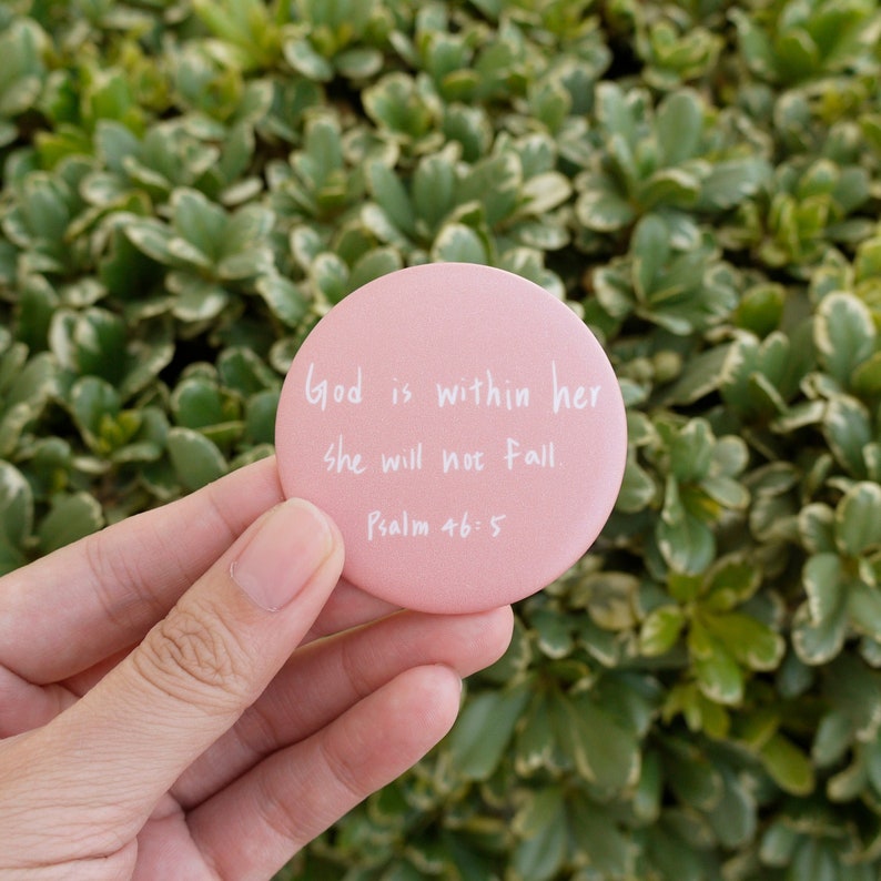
Q1. What distance separates the pink round badge from the camera? Answer in a sentence.
A1. Its depth is about 20.4 cm.

Q2. Does point (x=155, y=457) fall at a range of less than 10 cm from the camera? (yes/no)
A2. no

Q3. Give me the depth of point (x=113, y=721). Tell me briefly.
A3. Looks like 18.1 cm.

Q4. Give me the direct distance from point (x=452, y=526) to the pink round badge near (x=453, y=436). Tell me briefly.
A4. Best guess: 1.5 cm.

Q5. What is the distance between the camera and point (x=452, y=526)? Answer in a sentence.
A5. That's 20.3 cm.

Q6. Can you measure point (x=155, y=457) to point (x=113, y=721)? Answer in a sentence.
A6. I'd say 7.4 cm.

